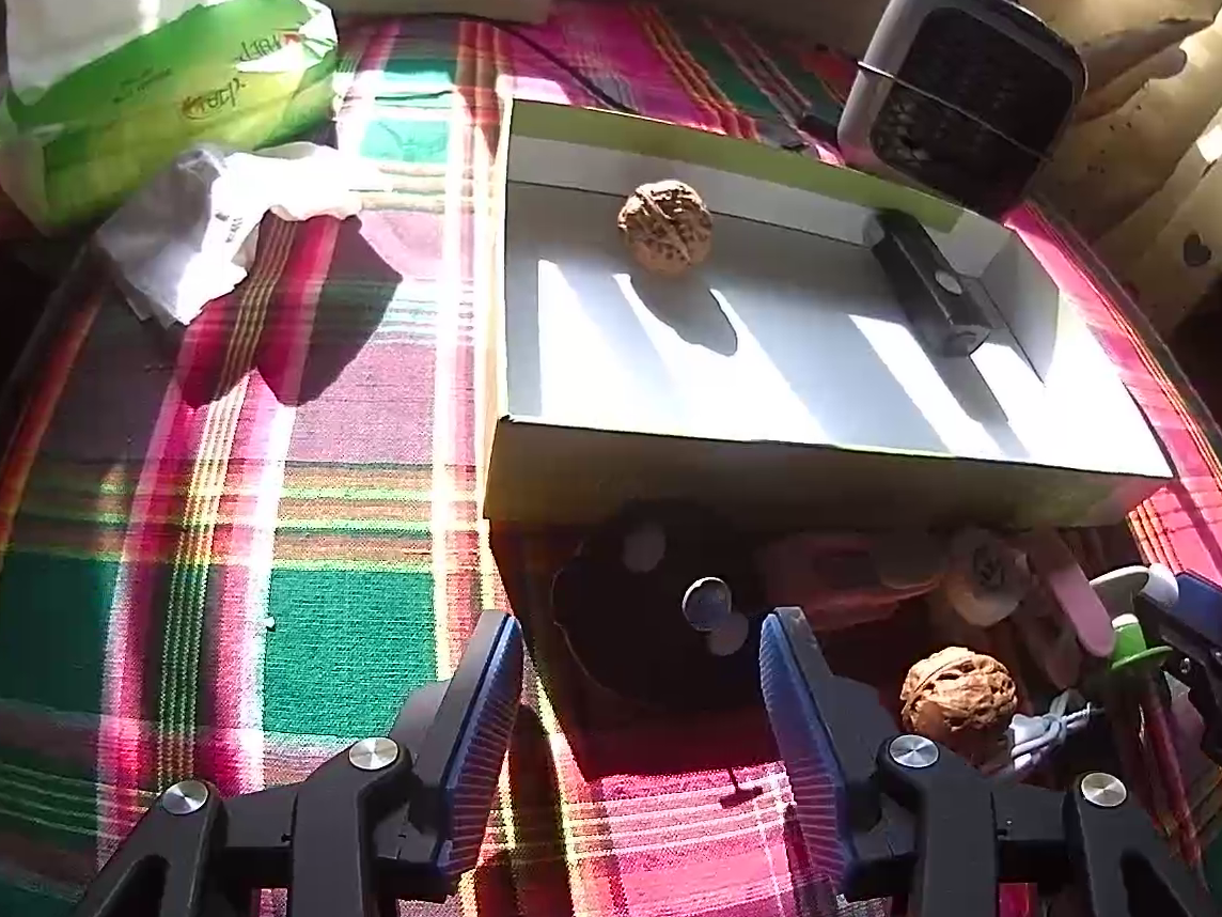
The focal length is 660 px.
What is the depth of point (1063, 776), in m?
0.146
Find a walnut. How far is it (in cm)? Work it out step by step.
Pixel: (664, 226)
Edges: (627, 246), (708, 208)
Size in the image = √((708 - 627)² + (246 - 208)²) = 89 px
Physical size ≈ 2.8 cm
Distance from the camera = focal length × physical size / size in the image = 660 × 2.8 / 89 = 20.8 cm
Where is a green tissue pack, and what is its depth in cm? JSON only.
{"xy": [160, 52], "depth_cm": 16.0}
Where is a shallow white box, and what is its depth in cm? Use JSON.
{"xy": [812, 469], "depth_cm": 14.3}
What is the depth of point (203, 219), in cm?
15.8
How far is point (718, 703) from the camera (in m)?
0.136
